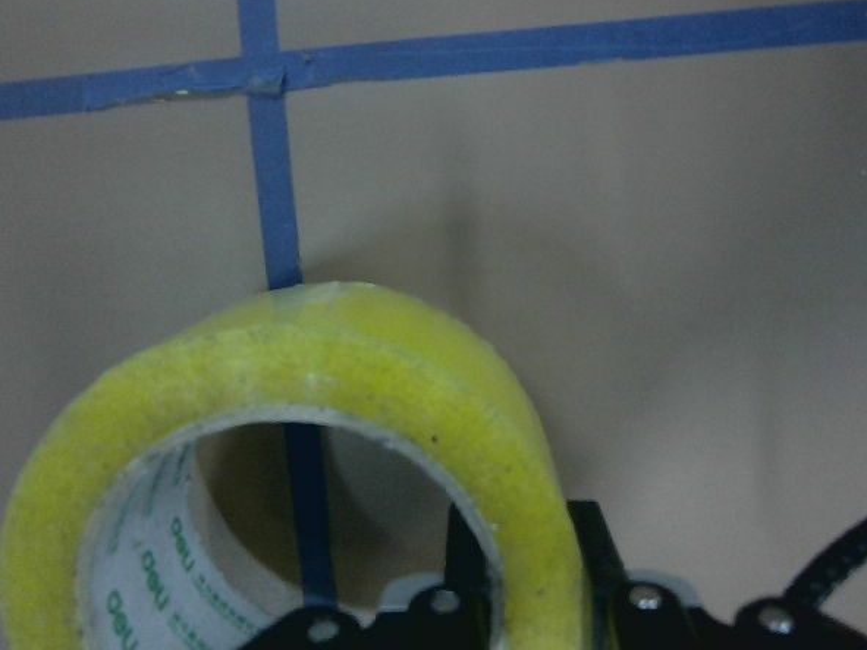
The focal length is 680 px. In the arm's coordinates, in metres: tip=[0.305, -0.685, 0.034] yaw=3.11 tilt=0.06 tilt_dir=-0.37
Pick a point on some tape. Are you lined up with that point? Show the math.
Tape: pixel (106, 565)
Where the gripper would land: (523, 545)
Offset right in the picture ≈ -0.084 m
Offset up in the picture ≈ 0.006 m, ignoring height (the point only appears below the landing spot because of the viewpoint)
Picture right, in the arm's axes = (cos(yaw), sin(yaw)) = (cos(3.11), sin(3.11)) = (-1.000, 0.032)
Picture up, in the arm's axes = (-sin(yaw), cos(yaw)) = (-0.032, -1.000)
Move = offset right × picture right + offset up × picture up = -0.084 × (-1.000, 0.032) + 0.006 × (-0.032, -1.000) = (0.084, -0.009) m
Goal = tip + move = (0.305, -0.685) + (0.084, -0.009) = (0.389, -0.694) m
Distance to move = √(0.084² + (-0.009)²) = 0.084 m
Lined up (within 0.02 m)? 0.084 ≥ 0.02, so no
